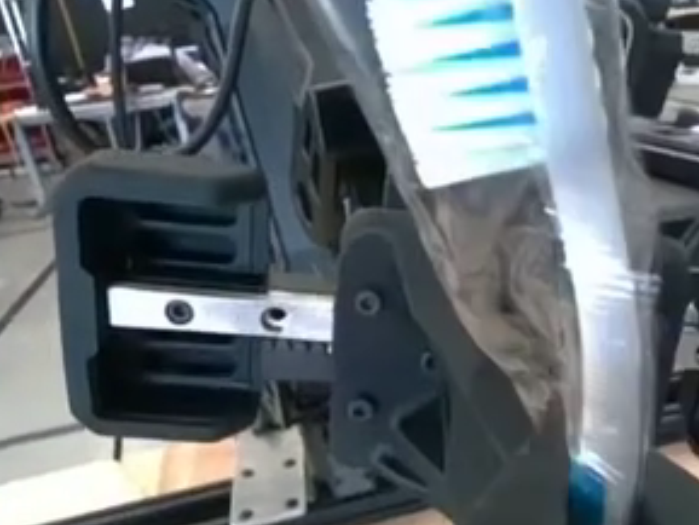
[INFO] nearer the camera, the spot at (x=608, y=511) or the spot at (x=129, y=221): The spot at (x=608, y=511).
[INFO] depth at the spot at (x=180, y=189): 173 mm.
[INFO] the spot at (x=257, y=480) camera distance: 556 mm.
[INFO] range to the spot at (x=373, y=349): 164 mm.
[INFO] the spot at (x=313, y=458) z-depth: 548 mm.
